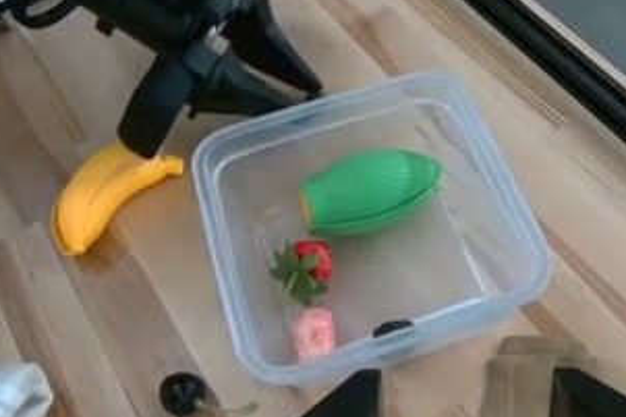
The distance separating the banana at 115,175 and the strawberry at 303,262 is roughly 153 millimeters.
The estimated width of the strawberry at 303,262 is 36 millimeters.
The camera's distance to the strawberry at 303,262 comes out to 395 millimeters.
